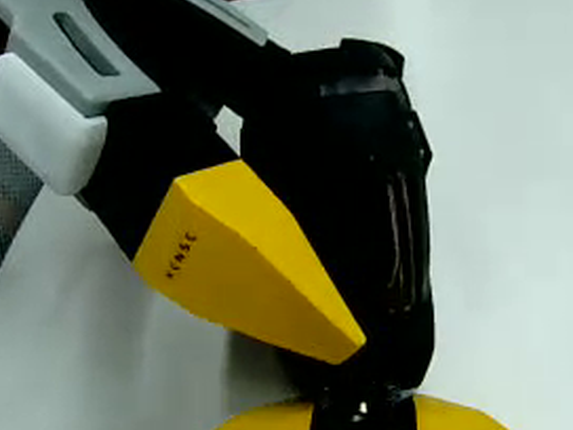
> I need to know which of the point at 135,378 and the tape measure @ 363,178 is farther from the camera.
The point at 135,378
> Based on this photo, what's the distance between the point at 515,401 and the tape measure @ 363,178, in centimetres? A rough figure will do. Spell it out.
Nine centimetres
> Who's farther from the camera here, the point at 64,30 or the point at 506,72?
The point at 506,72
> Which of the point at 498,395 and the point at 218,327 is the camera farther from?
The point at 218,327
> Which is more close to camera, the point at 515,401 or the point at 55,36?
The point at 55,36
